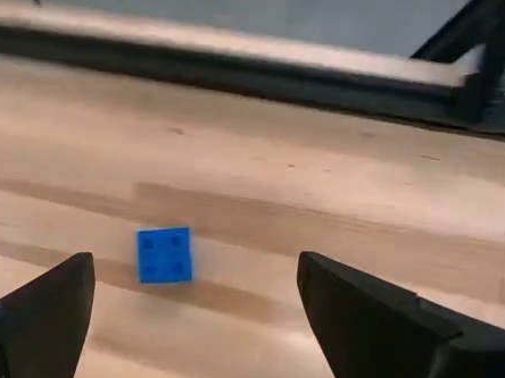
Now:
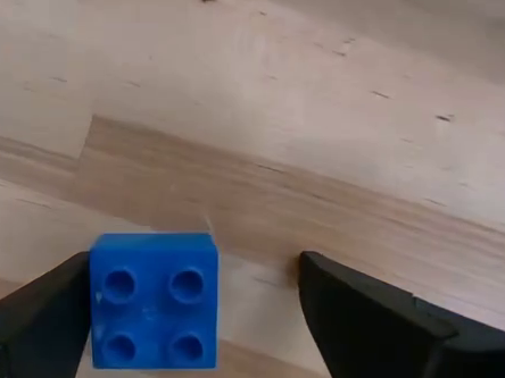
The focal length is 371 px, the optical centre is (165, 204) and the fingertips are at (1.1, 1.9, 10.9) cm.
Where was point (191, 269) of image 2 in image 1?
[177, 235]
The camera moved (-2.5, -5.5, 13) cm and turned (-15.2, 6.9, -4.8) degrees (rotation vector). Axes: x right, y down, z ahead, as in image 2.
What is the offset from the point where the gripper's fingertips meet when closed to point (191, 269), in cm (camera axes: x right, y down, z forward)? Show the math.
In image 1: (177, 235)
Lens distortion: small
With the camera's turn undone = (177, 235) rotated by (15.2, -6.9, 4.8) degrees = (133, 135)
Disparity in y = 135 - 269 = -134 px
Pixels from centre = 135 - 204 = -69 px
Depth = (focal length * move down - pixels from centre * move ahead) / disparity = (371 * (-5.5) - (-69) * 13) / (-134) = (-2040.5 - (-897)) / (-134) = -1143.5 / (-134) = 8.5 cm
Right of the camera = (x - centre x) * depth / focal length = (191 - 165) * 8.5 / 371 = 0.6 cm
Down from the camera = (y - centre y) * depth / focal length = (269 - 204) * 8.5 / 371 = 1.5 cm
From the fingertips = (right, down, depth) - fingertips = (0.6, 1.5, 8.5) - (1.1, 1.9, 10.9) = (-0.5, -0.4, -2.4) cm
Is that point where the fingertips would close? maybe
